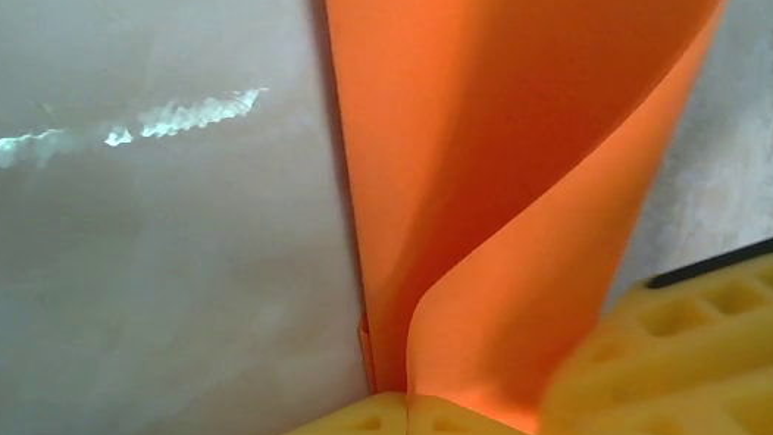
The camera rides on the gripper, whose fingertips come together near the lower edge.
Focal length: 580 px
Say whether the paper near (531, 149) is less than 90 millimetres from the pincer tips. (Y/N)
Y
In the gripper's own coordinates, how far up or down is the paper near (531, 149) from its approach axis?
up by 40 millimetres
